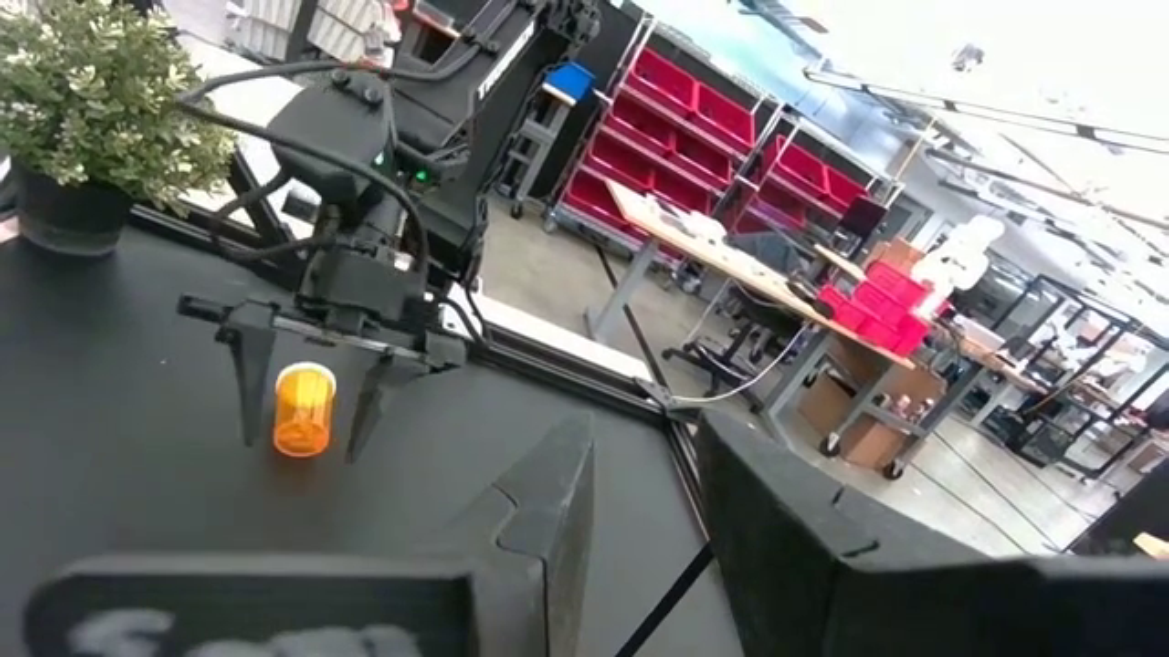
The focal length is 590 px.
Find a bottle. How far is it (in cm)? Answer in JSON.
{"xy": [304, 409], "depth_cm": 44.1}
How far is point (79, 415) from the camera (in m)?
0.39
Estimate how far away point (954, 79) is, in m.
4.49
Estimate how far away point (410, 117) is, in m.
0.42
